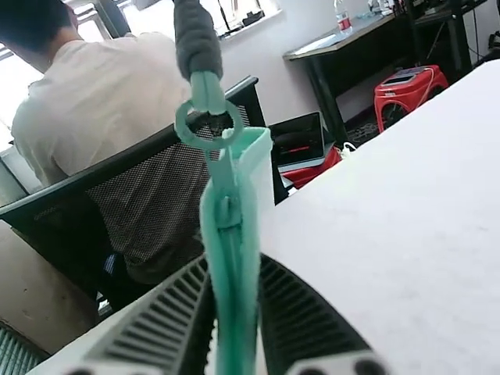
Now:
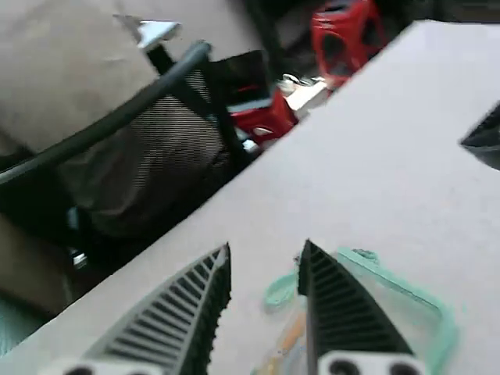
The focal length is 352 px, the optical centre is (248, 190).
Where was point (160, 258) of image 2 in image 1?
hidden
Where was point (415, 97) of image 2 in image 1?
out of view
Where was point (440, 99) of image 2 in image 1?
out of view
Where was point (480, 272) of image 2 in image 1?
out of view
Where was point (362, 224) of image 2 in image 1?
[457, 258]
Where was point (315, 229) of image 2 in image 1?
[392, 259]
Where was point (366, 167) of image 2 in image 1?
[470, 195]
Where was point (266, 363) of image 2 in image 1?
out of view
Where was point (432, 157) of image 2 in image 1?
out of view
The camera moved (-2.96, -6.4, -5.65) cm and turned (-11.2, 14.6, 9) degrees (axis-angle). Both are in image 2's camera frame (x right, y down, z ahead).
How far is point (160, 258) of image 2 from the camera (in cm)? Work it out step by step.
Match in image 1: hidden, so can't triangulate
Estimated depth: about 52.1 cm
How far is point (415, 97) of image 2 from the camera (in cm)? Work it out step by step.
Match in image 1: out of view, so can't triangulate
Estimated depth: about 46.0 cm
